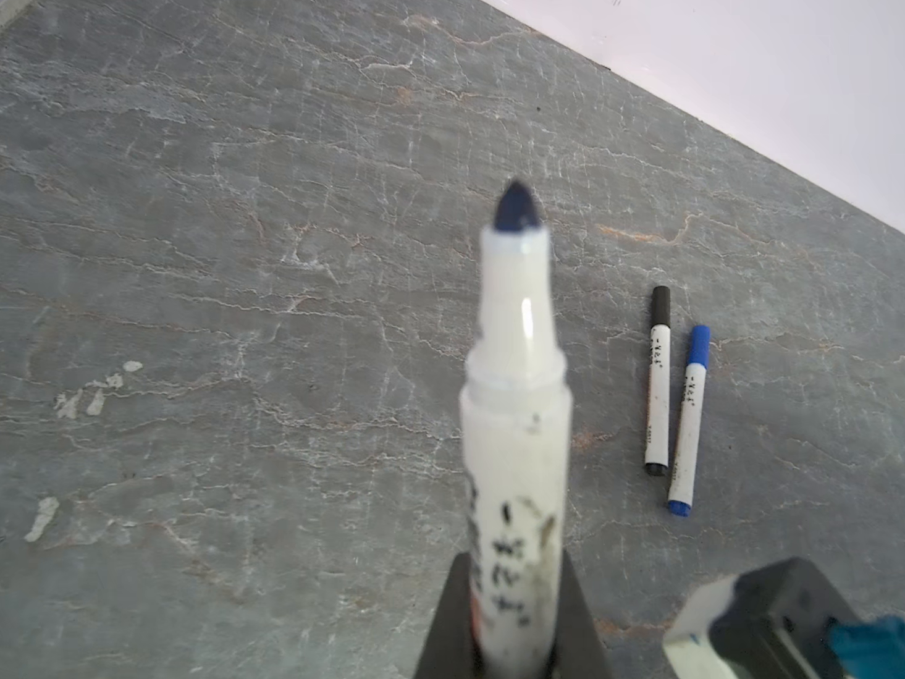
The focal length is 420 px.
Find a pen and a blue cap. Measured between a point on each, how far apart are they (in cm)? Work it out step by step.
Pen: pixel (680, 497), depth ≈ 27.1 cm
Blue cap: pixel (700, 335), depth ≈ 32.7 cm
Difference in the image plane ≈ 10.6 cm
Depth difference = 32.7 - 27.1 = 5.6 cm
Distance = √(difference in the image plane² + depth difference²) = √(10.6² + 5.6²) = 12.0 cm
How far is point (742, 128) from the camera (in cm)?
45.2
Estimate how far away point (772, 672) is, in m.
0.109
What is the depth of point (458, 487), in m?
0.242
